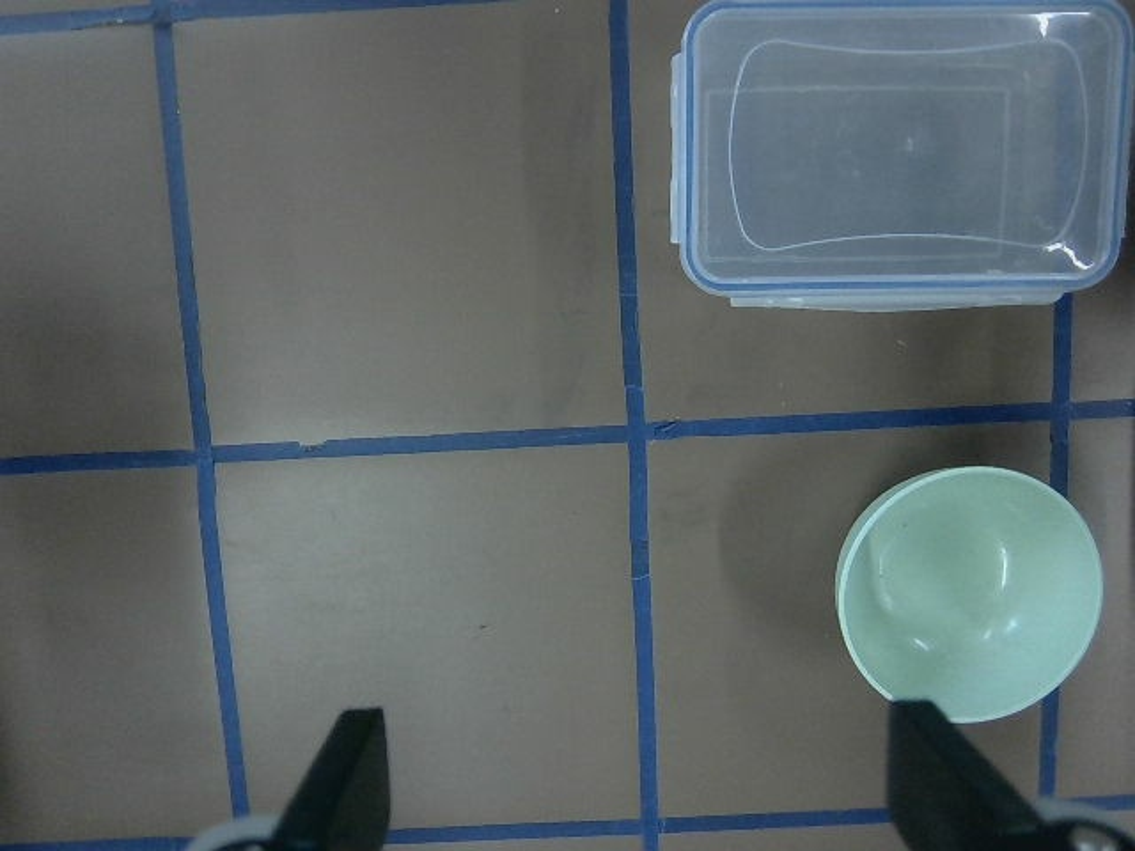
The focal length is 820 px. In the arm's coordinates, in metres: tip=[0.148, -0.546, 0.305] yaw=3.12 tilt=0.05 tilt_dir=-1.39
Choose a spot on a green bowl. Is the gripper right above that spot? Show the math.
Green bowl: pixel (967, 577)
Going straight down, the gripper lands at: (599, 491)
Gap right in the picture: about 0.207 m
Gap up in the picture: about -0.054 m
Picture right, in the arm's axes = (cos(yaw), sin(yaw)) = (cos(3.12), sin(3.12)) = (-1.000, 0.022)
Picture up, in the arm's axes = (-sin(yaw), cos(yaw)) = (-0.022, -1.000)
Move = gap right * picture right + gap up * picture up = 0.207 * (-1.000, 0.022) + (-0.054) * (-0.022, -1.000) = (-0.206, 0.059) m
Goal = tip + move = (0.148, -0.546) + (-0.206, 0.059) = (-0.058, -0.487) m
Length of the move = sqrt((-0.206)^2 + 0.059^2) = 0.214 m
Lined up (within 0.02 m)? 0.214 >= 0.02, so no
